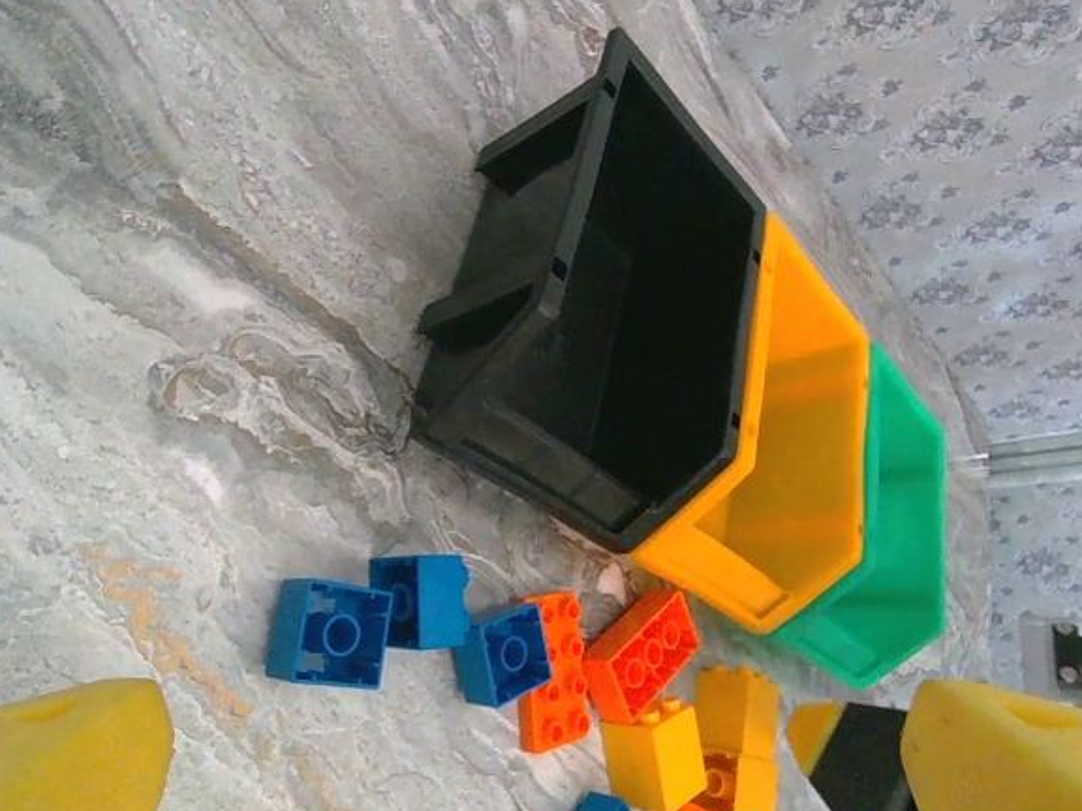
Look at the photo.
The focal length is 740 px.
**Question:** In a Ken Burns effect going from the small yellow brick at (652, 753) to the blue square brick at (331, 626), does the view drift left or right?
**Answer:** left

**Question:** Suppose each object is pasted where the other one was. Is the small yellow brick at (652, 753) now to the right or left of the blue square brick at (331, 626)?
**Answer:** left

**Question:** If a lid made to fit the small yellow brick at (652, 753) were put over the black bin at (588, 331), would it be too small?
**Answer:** yes

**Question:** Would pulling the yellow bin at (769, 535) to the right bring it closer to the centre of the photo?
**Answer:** no

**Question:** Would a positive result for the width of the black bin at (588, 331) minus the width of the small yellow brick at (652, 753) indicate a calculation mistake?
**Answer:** no

